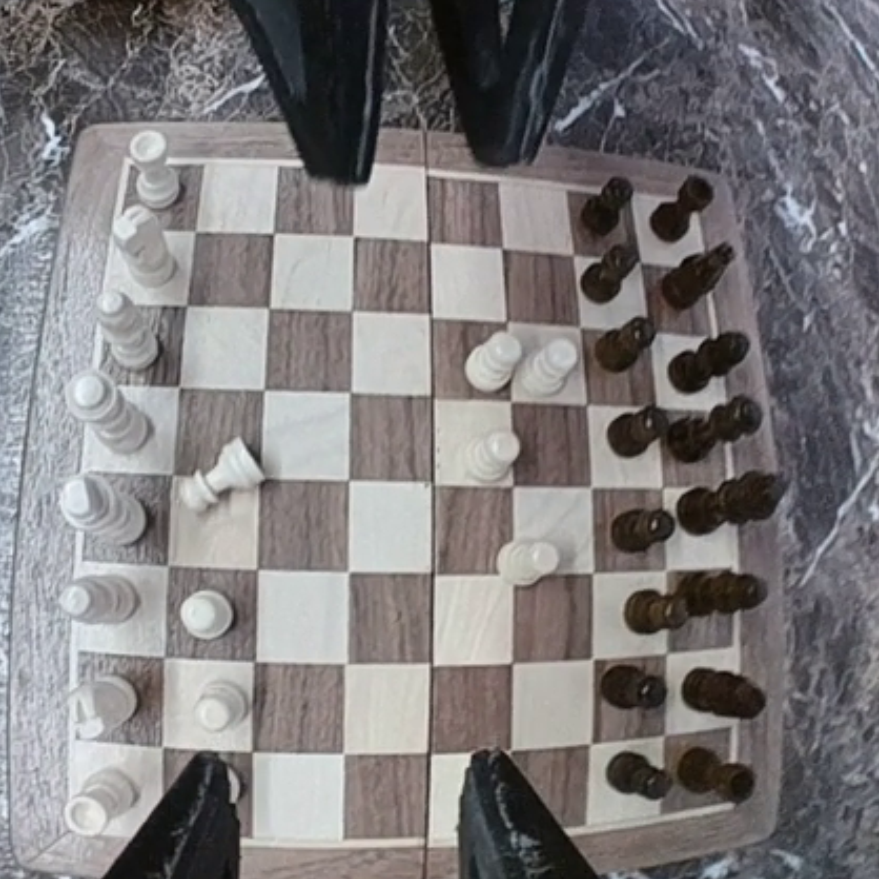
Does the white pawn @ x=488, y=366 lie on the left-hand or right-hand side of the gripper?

right

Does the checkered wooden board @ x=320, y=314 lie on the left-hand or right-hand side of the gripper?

left

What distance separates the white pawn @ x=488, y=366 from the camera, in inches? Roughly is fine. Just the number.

10

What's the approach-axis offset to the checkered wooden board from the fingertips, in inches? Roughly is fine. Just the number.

7

